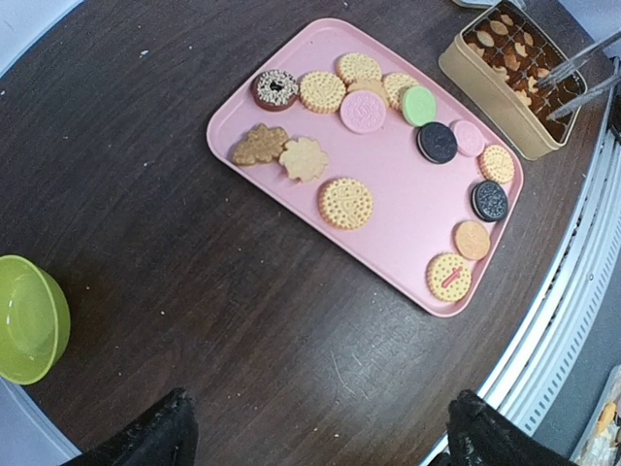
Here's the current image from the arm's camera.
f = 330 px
Question: Going to the black cookie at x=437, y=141 and then back again, does the gripper move rightward first, in the camera's view?
Answer: Yes

Question: Answer false or true: in the wrist camera view, the gripper is to the right of the black cookie.
Answer: False

